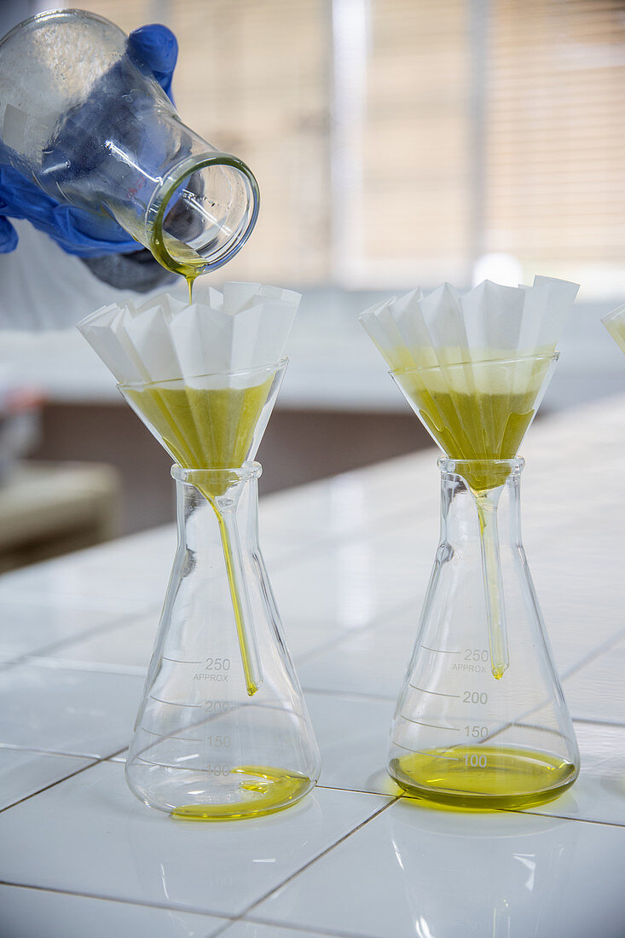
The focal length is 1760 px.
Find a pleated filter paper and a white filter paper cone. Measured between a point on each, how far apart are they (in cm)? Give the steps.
Pleated filter paper: at (198, 367), depth: about 72.6 cm
White filter paper cone: at (193, 333), depth: about 71.9 cm
Gap across the image: about 1.3 cm
Depth gap = 72.6 - 71.9 = 0.7 cm
Straight-line distance = sqrt(gap across the image^2 + depth gap^2) = sqrt(1.3^2 + 0.7^2) = 1.5 cm
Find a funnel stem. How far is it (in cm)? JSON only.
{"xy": [239, 598], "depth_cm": 78.5}
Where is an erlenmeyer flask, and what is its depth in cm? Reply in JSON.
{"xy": [207, 674], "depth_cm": 78.8}
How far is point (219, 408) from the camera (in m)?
0.736
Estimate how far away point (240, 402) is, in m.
0.738
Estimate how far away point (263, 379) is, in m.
0.742
